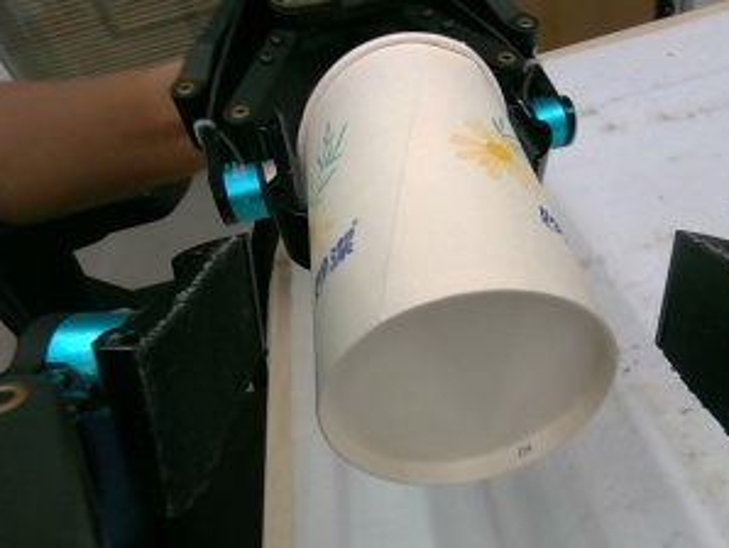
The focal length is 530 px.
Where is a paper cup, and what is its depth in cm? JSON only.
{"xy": [466, 348], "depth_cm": 7.7}
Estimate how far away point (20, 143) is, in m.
0.31
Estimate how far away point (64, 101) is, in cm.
30.4
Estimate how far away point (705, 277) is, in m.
0.09
